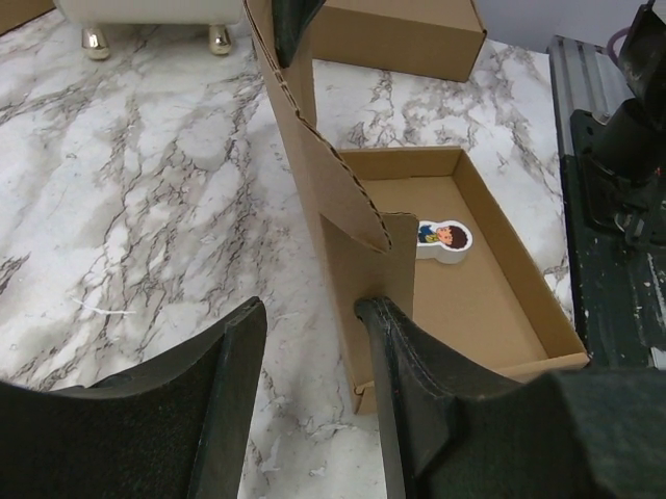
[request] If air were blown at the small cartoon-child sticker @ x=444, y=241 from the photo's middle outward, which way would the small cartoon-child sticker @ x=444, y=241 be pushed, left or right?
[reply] right
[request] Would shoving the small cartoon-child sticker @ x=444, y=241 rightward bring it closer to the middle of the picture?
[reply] no
